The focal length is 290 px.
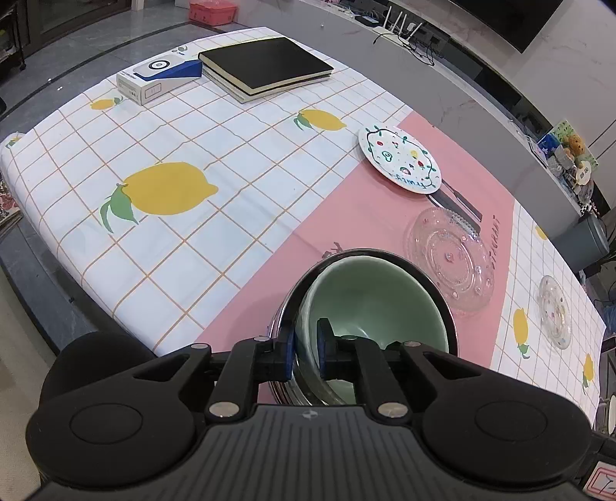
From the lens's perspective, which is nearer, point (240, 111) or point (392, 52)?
point (240, 111)

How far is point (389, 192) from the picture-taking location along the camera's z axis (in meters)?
0.369

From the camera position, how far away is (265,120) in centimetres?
36.0

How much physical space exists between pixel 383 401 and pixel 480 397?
0.085ft

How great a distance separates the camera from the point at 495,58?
103.9 centimetres

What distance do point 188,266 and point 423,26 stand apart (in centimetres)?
171.3

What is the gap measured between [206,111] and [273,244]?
22.2 cm

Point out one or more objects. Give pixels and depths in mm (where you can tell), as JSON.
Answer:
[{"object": "white painted plate", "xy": [398, 160], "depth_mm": 400}, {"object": "black book", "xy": [265, 65], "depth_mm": 389}, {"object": "steel bowl", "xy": [442, 304]}, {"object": "blue-and-white box", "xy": [158, 77], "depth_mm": 302}, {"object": "pale green bowl", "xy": [369, 300], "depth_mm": 184}, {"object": "clear glass plate", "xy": [448, 262]}]

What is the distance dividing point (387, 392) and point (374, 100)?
0.550 m

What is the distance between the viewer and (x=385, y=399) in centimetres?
6.4

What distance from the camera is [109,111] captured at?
0.951ft

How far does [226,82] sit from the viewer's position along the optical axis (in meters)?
0.365

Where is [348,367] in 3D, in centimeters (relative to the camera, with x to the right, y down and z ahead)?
(1.4, 3.9, 9.8)

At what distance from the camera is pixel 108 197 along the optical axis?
0.243 m

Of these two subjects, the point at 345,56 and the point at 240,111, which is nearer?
the point at 240,111

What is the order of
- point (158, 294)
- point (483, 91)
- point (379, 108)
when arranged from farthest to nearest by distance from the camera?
point (483, 91)
point (379, 108)
point (158, 294)

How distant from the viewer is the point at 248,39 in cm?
47.9

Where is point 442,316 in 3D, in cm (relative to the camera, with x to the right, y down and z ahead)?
(9.0, 3.9, 17.6)
